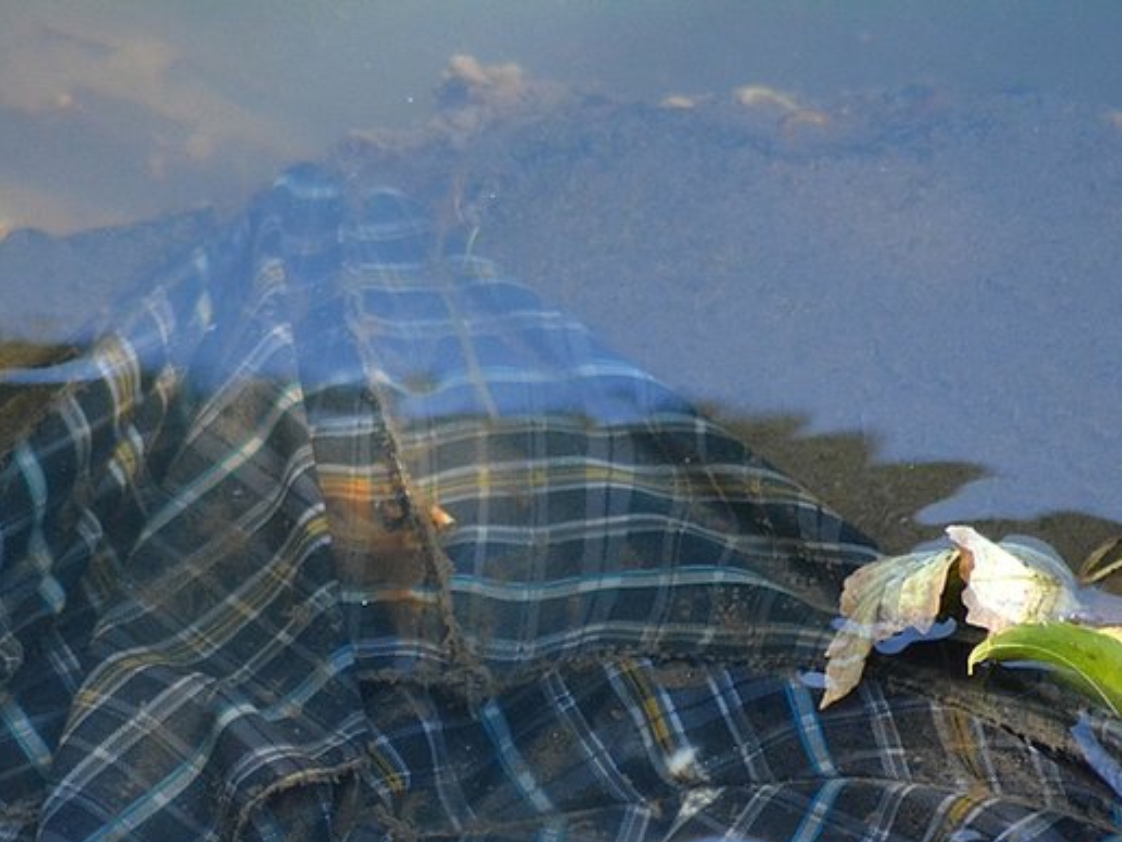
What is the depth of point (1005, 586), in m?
1.808
